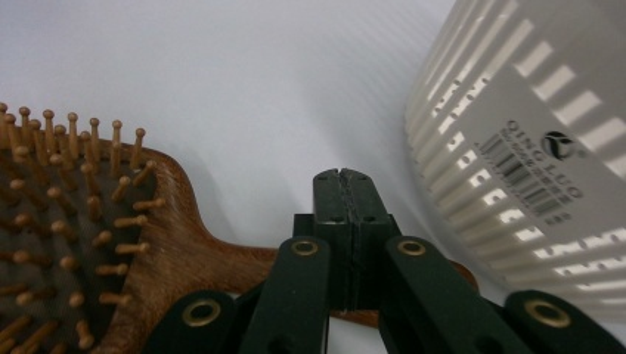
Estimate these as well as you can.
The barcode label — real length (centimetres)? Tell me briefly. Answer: 3cm end to end.
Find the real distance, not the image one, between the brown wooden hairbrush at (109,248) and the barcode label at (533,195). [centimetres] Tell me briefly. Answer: Looks like 13cm.
